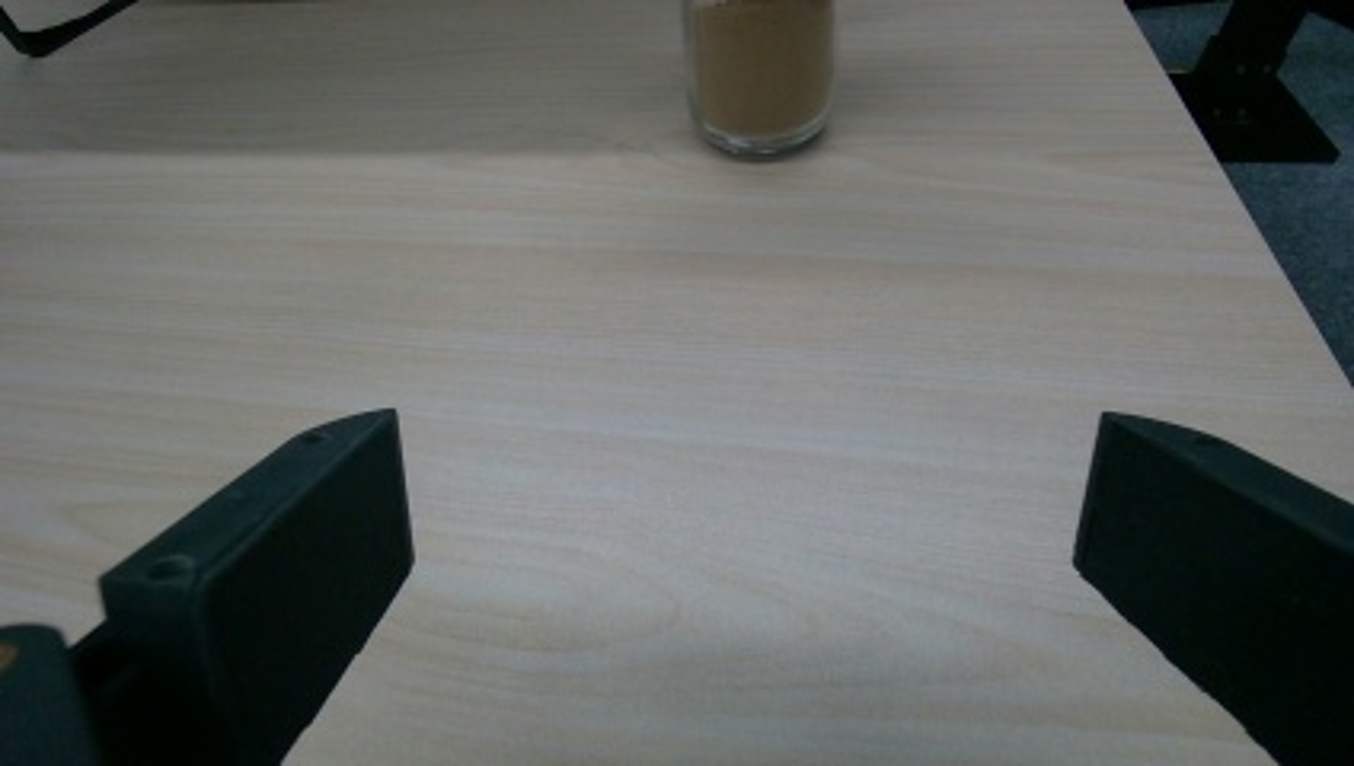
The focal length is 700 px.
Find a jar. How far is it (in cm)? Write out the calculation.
Position in the image: (758, 39)
Edge pixels: (688, 78), (831, 78)
Size in the image = 831 - 688 = 143 px
True size ≈ 5.1 cm
Depth = focal length · true size / size in the image = 700 · 5.1 / 143 = 25.0 cm
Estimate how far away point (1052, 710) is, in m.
0.130
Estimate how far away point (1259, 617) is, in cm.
6.6
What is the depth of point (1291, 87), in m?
1.330
